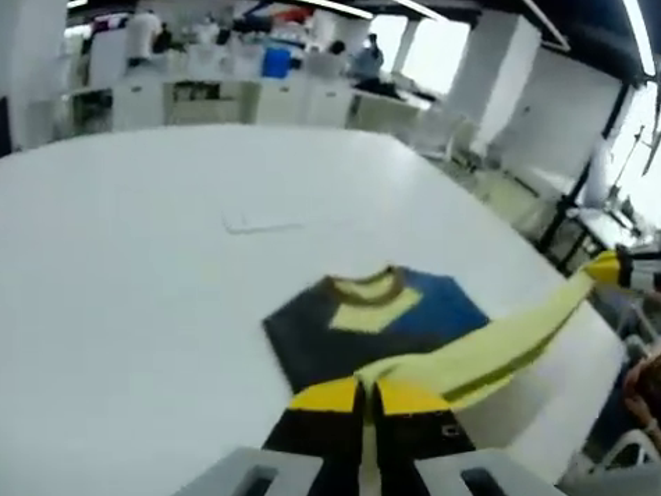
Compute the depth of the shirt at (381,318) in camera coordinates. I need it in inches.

15.4 in

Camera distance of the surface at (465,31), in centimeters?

382.7 cm

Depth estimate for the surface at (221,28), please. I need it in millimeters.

4215 mm

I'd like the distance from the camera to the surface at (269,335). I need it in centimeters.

33.7 cm

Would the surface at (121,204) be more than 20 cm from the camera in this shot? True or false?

True

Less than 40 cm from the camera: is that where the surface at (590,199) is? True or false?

False

